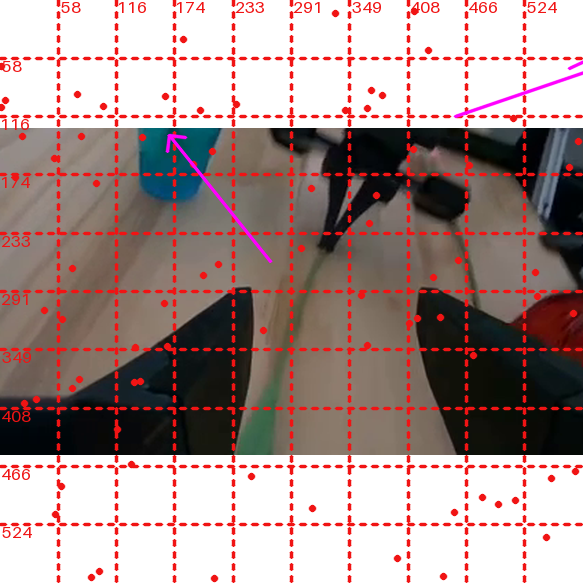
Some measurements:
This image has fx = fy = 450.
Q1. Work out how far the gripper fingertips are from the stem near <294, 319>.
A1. It measures 22.7 centimeters.

